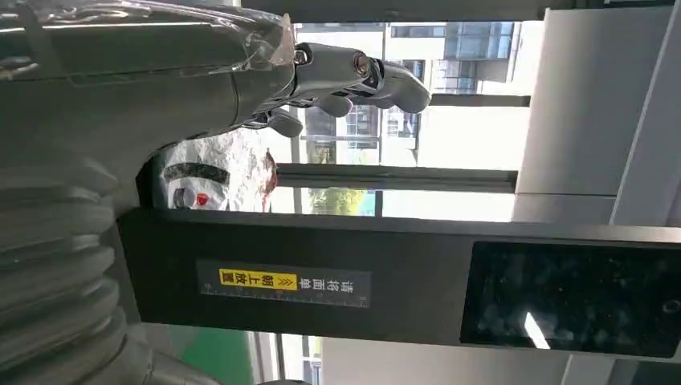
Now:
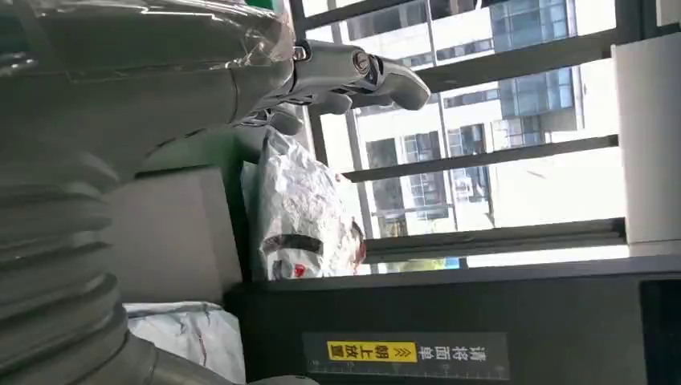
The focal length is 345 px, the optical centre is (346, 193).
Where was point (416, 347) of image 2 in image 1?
[297, 278]
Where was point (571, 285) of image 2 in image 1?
[426, 240]
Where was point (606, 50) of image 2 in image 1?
[541, 13]
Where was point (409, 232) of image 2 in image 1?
[338, 158]
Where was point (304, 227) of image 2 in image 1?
[211, 157]
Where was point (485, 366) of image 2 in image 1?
[351, 296]
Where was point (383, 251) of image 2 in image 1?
[306, 176]
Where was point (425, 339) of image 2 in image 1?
[305, 272]
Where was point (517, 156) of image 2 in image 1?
[446, 102]
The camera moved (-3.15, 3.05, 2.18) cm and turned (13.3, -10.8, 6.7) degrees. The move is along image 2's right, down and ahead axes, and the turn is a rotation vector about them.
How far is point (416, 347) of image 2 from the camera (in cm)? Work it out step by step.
Match in image 1: (297, 278)
Lens distortion: small
With the camera's turn undone = (297, 278) rotated by (-13.3, 10.8, -6.7) degrees = (377, 371)
Disparity in x = 377 - 416 = -39 px
Pixels from centre = 377 - 346 = 31 px
Depth = (focal length * move right - pixels from centre * move ahead) / disparity = (345 * (-3.15) - 31 * 2.18) / (-39) = (-1086.75 - 67.58) / (-39) = -1154.33 / (-39) = 29.6 cm
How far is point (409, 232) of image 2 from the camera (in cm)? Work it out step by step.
Match in image 1: (338, 158)
Lens distortion: small
With the camera's turn undone = (338, 158) rotated by (-13.3, 10.8, -6.7) degrees = (404, 236)
Disparity in x = 404 - 409 = -5 px, too small to triangulate
Estimated depth: about 136.2 cm
